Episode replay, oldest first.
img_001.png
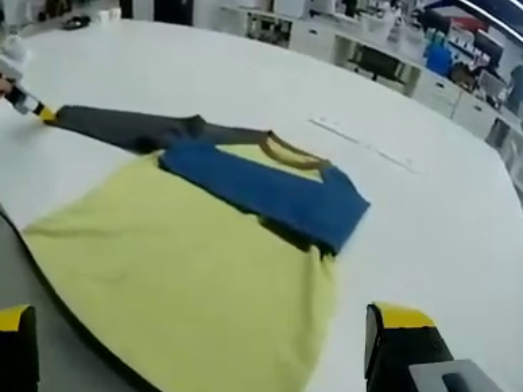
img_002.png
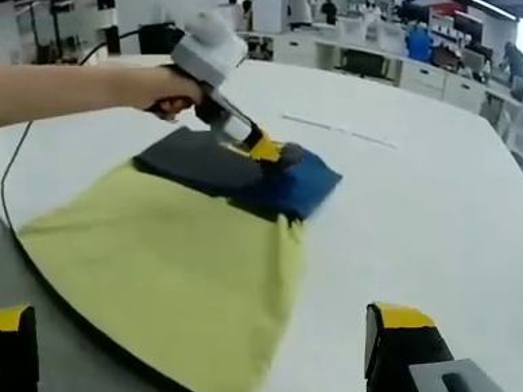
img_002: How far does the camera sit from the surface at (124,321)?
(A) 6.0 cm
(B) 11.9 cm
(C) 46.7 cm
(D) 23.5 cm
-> (D) 23.5 cm
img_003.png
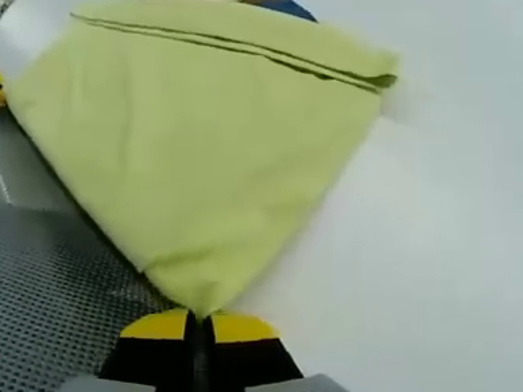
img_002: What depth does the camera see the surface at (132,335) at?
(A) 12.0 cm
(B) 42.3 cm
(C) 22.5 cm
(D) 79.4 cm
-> (C) 22.5 cm
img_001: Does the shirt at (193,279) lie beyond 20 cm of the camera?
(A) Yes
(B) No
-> (A) Yes
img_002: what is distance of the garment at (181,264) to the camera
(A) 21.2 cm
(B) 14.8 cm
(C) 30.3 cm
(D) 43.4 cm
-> (C) 30.3 cm
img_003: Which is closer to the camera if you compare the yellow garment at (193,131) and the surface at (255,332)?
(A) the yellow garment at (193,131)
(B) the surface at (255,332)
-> (B) the surface at (255,332)
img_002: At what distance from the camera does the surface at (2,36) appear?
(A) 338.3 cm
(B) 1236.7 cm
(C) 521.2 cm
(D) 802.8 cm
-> (A) 338.3 cm
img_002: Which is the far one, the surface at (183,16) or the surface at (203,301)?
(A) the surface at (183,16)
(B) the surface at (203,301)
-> (A) the surface at (183,16)
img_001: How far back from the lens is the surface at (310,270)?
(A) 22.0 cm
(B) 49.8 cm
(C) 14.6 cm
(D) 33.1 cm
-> (D) 33.1 cm
